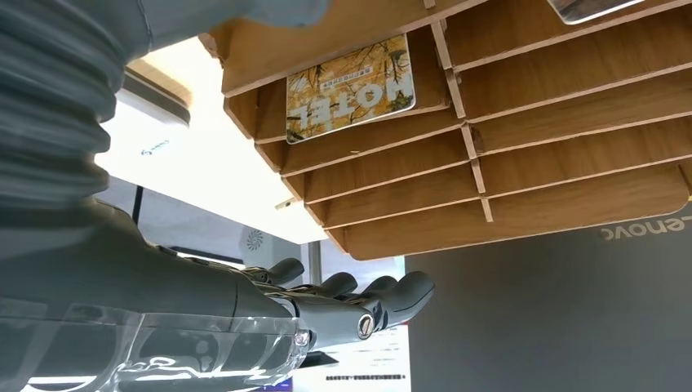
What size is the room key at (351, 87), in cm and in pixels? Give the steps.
True size ≈ 5.5 cm
Edge pixels: (285, 108), (411, 70)
Size in the image = √((411 - 285)² + (108 - 70)²) = 132 px
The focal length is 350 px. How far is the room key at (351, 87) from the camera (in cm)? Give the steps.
Distance = focal length × true size / size in the image = 350 × 5.5 / 132 = 14.6 cm
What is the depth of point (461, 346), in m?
0.24
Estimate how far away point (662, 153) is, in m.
0.17
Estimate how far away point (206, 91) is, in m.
0.28
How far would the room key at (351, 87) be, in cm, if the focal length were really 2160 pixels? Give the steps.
Distance = focal length × true size / size in the image = 2160 × 5.5 / 132 = 90.0 cm
